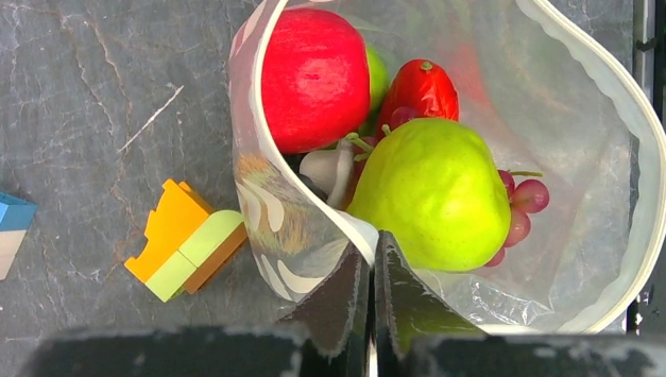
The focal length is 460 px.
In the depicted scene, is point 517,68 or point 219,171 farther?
point 219,171

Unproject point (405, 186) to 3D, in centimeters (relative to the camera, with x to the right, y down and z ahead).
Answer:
(3.0, -0.1, 18.8)

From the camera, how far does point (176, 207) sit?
328mm

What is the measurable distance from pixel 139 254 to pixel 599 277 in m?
0.310

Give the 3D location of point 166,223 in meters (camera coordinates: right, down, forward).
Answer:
(-0.113, 0.024, 0.328)

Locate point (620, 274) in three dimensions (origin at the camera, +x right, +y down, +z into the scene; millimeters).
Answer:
(114, 34, 170)

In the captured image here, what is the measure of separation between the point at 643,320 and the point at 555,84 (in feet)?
0.943

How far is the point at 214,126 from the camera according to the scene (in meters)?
0.362

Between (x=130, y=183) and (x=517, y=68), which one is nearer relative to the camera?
(x=517, y=68)

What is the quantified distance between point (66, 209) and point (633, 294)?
36.8 cm

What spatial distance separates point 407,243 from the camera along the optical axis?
0.639ft

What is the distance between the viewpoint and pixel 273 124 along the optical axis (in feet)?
0.744

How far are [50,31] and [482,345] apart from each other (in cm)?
42.1

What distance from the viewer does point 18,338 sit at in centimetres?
35.6

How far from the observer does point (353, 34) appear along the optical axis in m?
0.225

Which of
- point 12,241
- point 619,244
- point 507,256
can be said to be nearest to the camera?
point 619,244

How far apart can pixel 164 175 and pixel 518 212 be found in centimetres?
26.2

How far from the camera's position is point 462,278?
0.208m

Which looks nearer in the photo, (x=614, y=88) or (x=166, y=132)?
(x=614, y=88)

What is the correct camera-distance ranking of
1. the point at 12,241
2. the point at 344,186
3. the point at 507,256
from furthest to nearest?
the point at 12,241
the point at 344,186
the point at 507,256

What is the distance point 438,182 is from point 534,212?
0.064 m

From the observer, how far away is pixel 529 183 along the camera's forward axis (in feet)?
0.700

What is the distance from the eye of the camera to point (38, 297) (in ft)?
1.171
